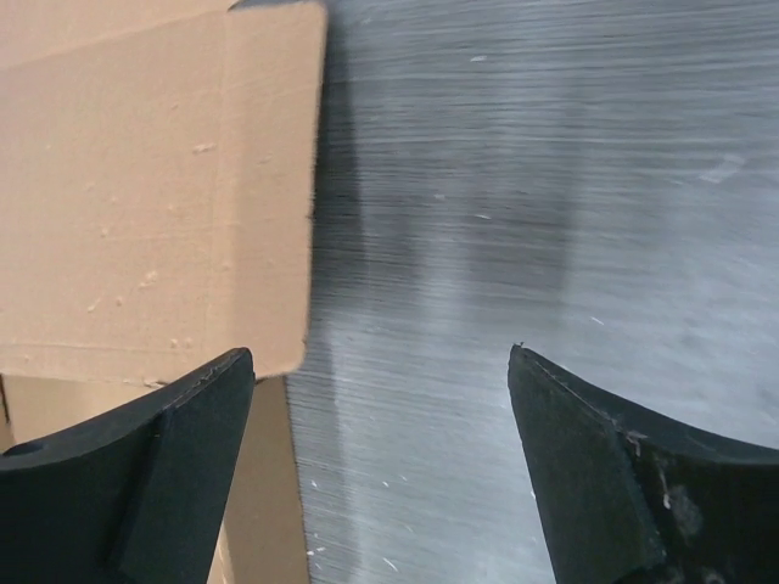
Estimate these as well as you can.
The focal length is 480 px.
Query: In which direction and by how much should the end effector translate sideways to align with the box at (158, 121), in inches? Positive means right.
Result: -4.3
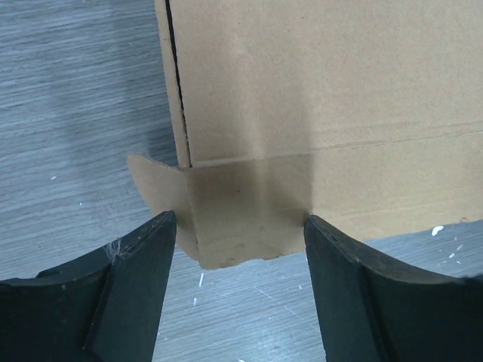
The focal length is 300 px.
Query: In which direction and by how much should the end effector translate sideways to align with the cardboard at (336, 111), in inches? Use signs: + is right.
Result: 1.9
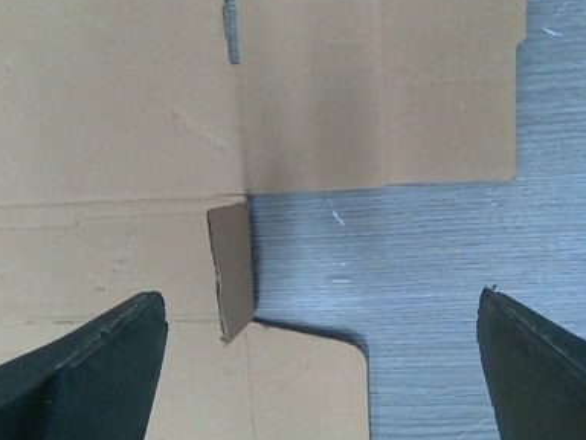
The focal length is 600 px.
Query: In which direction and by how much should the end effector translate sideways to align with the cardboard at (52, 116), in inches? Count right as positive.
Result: -5.0
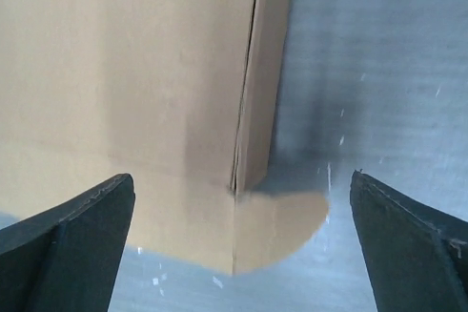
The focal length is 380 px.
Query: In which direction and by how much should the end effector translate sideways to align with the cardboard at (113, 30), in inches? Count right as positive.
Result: -2.9
